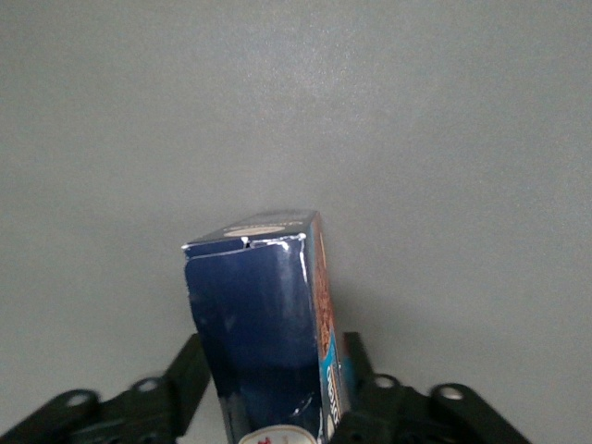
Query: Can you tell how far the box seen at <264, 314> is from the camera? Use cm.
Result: 11.5 cm.
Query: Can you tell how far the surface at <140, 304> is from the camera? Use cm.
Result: 21.6 cm.
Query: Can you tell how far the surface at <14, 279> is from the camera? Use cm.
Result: 22.2 cm.
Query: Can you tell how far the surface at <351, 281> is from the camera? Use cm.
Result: 20.4 cm.
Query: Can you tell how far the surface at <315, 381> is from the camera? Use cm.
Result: 11.9 cm.
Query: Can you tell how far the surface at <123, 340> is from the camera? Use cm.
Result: 22.0 cm.
